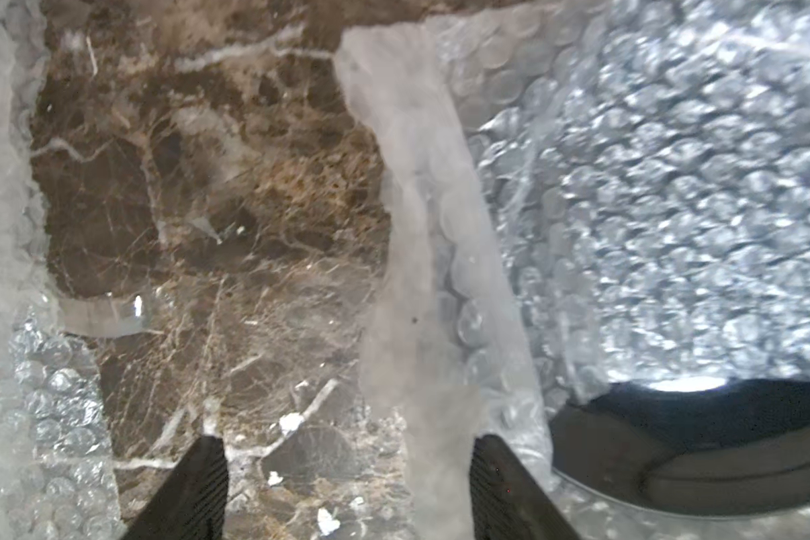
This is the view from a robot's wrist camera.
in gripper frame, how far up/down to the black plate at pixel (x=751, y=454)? 3.1 centimeters down
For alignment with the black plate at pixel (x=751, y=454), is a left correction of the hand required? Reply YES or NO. NO
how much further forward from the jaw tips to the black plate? 2.4 centimeters
